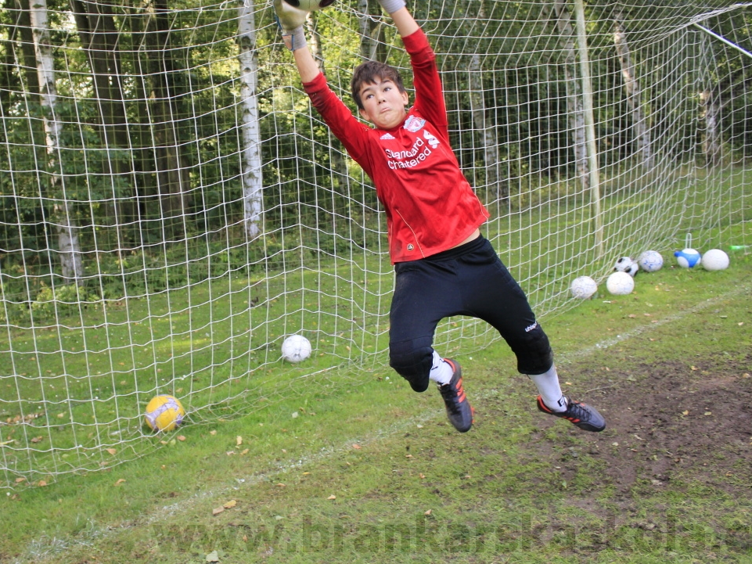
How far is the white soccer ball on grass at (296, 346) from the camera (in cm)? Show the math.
Edges: (281, 348), (311, 348)
Actual size ≈ 25.8 cm
Apparent size = 311 - 281 = 30 px
Focal length ≈ 680 px
Depth = focal length × actual size / apparent size = 680 × 25.8 / 30 = 584.8 cm
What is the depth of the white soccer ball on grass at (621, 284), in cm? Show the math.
Edges: (605, 283), (634, 283)
Actual size ≈ 28.5 cm
Apparent size = 634 - 605 = 29 px
Depth = focal length × actual size / apparent size = 680 × 28.5 / 29 = 668.3 cm
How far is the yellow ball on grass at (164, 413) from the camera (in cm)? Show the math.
Edges: (144, 413), (184, 413)
Actual size ≈ 27.1 cm
Apparent size = 184 - 144 = 40 px
Depth = focal length × actual size / apparent size = 680 × 27.1 / 40 = 460.7 cm
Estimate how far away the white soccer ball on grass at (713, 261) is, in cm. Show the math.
Edges: (701, 259), (729, 259)
Actual size ≈ 29.7 cm
Apparent size = 729 - 701 = 28 px
Depth = focal length × actual size / apparent size = 680 × 29.7 / 28 = 721.3 cm
